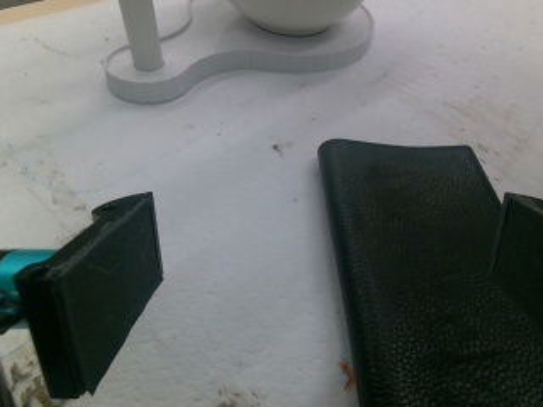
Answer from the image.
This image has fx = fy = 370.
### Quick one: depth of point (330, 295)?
16.8 cm

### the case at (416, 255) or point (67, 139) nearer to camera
the case at (416, 255)

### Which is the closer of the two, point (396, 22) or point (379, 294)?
point (379, 294)

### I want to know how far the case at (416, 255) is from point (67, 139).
20.8 cm

